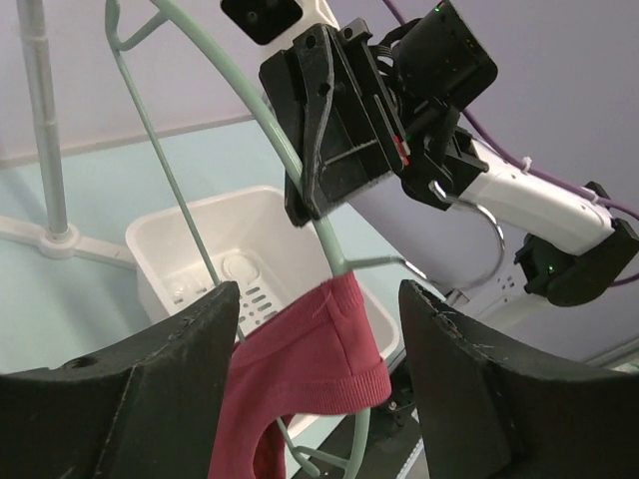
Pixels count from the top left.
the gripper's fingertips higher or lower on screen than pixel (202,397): Higher.
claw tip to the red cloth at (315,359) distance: 7.7 centimeters.
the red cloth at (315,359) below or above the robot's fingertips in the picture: Below.
